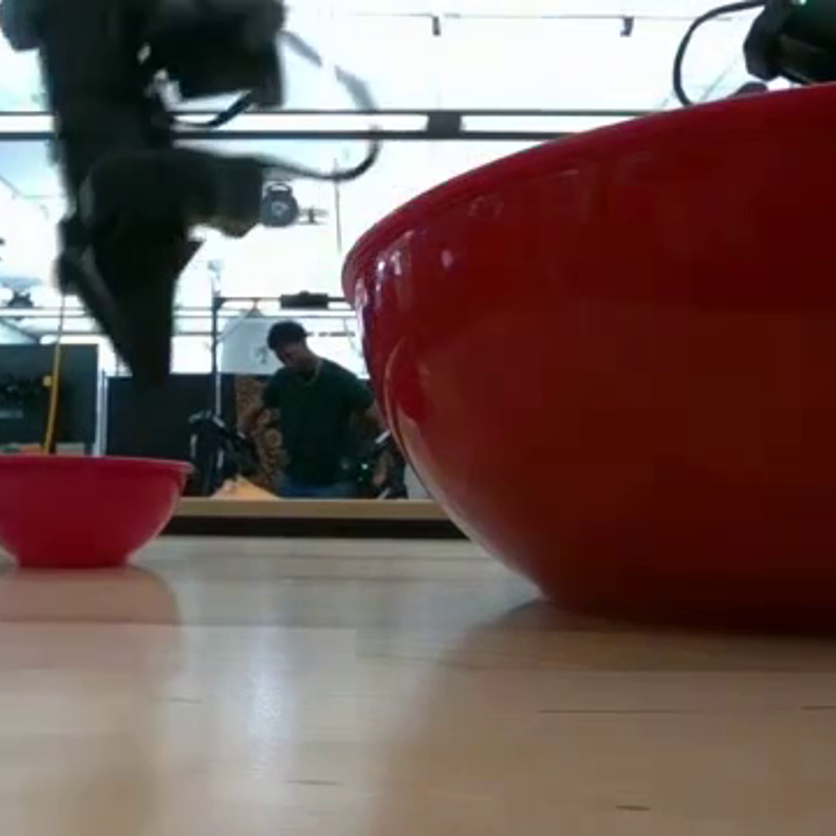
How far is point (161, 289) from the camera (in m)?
0.397
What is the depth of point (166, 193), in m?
0.338
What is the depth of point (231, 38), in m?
0.402
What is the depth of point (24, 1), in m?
0.398
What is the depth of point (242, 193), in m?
0.427
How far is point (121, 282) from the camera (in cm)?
38.3
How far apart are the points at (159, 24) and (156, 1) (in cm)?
1.4
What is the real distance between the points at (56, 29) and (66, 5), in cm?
1.2
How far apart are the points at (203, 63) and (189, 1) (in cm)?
3.1
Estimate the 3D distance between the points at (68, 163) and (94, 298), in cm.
7.4
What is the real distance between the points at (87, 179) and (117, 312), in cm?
7.5
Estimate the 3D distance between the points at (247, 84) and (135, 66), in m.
0.060
